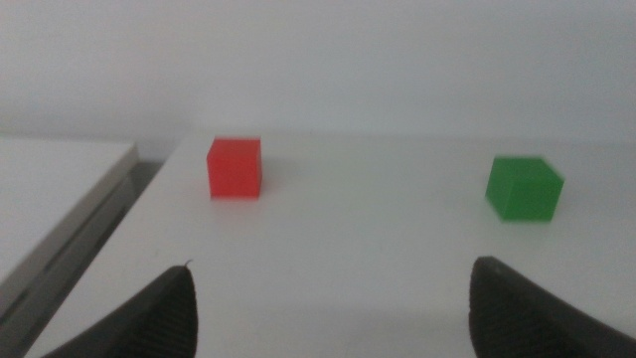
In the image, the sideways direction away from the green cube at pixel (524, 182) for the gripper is left.
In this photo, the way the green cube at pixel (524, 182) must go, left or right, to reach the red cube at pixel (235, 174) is left.
